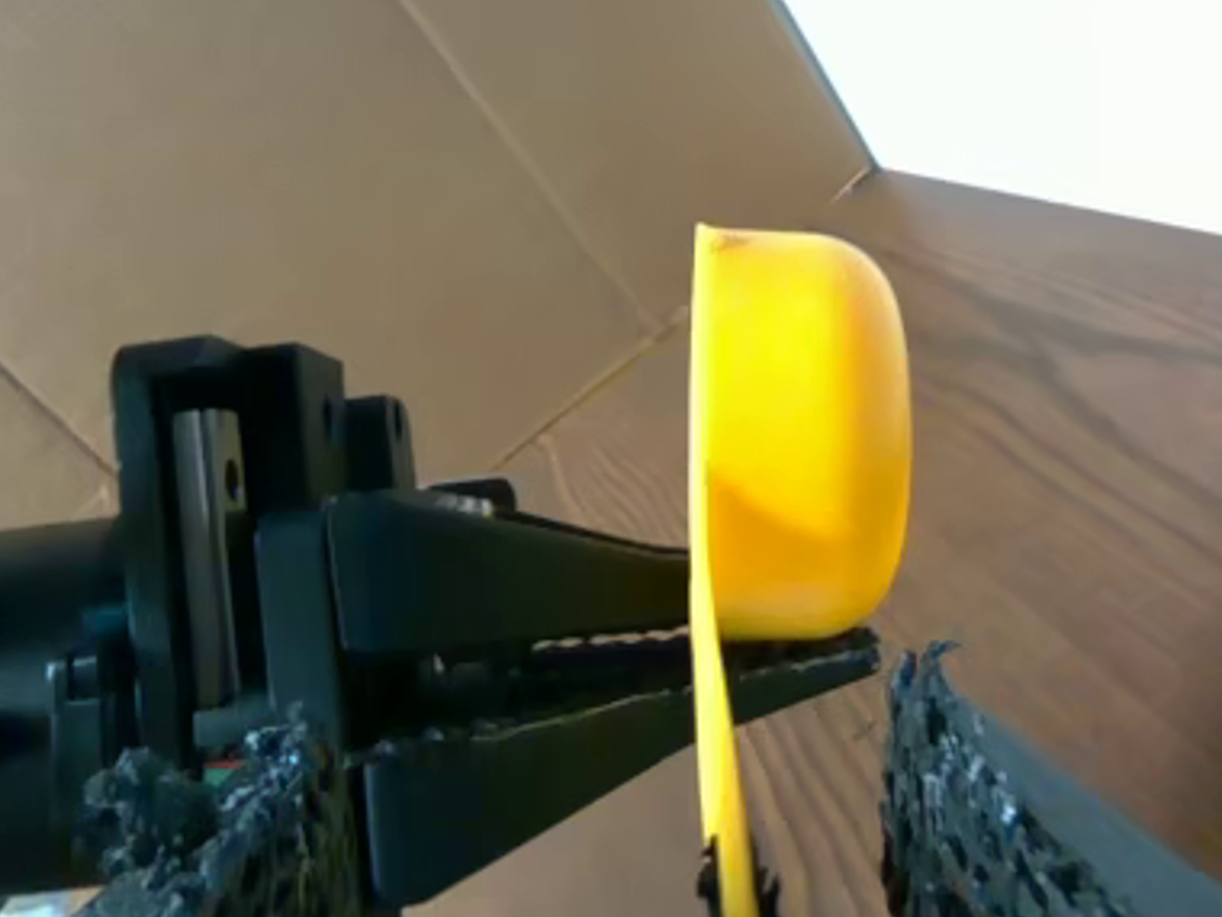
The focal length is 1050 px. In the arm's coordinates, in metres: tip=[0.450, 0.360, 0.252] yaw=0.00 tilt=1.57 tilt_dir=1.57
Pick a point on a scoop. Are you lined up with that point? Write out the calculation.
Scoop: pixel (802, 423)
Spot straight below the gripper: below the image
Gap right in the image ≈ 0.032 m
Gap up in the image ≈ 0.051 m
Image right, in the arm's axes = (cos(yaw), sin(yaw)) = (cos(0.00), sin(0.00)) = (1.000, 0.000)
Image up, in the arm's axes = (-sin(yaw), cos(yaw)) = (0.000, 1.000)
Move = gap right * image right + gap up * image up = 0.032 * (1.000, 0.000) + 0.051 * (0.000, 1.000) = (0.032, 0.051) m
Goal = tip + move = (0.450, 0.360) + (0.032, 0.051) = (0.482, 0.411) m
Distance to move = sqrt(0.032^2 + 0.051^2) = 0.060 m
Lined up (within 0.02 m)? 0.060 >= 0.02, so no
